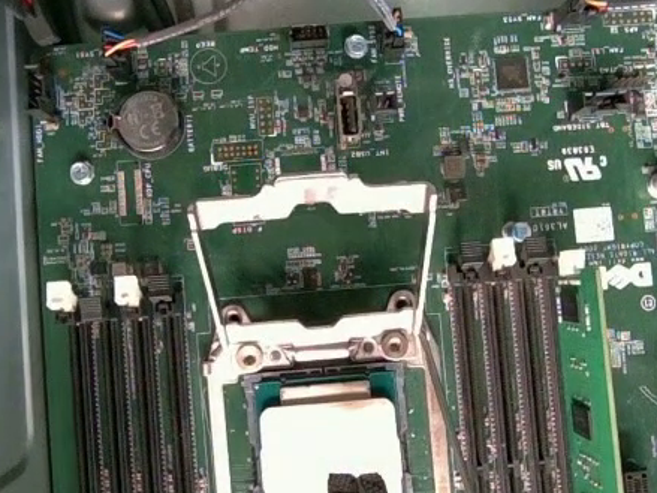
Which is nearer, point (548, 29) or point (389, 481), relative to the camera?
point (389, 481)

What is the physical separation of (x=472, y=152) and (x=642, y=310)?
0.08 m

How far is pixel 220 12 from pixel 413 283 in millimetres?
105

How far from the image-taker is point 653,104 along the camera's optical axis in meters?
0.20

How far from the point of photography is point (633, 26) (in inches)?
8.05

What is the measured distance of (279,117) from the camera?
0.652ft

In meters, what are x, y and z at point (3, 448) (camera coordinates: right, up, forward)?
(-0.094, -0.058, 0.167)

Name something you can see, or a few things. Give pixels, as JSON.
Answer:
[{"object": "cpu cover", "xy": [313, 192]}]

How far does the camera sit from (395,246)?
19.7 centimetres

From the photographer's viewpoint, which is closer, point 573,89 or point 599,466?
point 599,466

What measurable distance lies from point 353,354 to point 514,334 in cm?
5.3

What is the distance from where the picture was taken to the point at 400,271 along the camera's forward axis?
19.7 cm

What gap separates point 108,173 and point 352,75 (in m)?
0.09

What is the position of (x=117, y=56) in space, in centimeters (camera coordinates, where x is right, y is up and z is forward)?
(-6.6, 5.9, 18.2)

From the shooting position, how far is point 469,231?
19.8 centimetres

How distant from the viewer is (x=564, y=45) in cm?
20.3

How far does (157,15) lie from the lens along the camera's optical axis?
0.21 meters
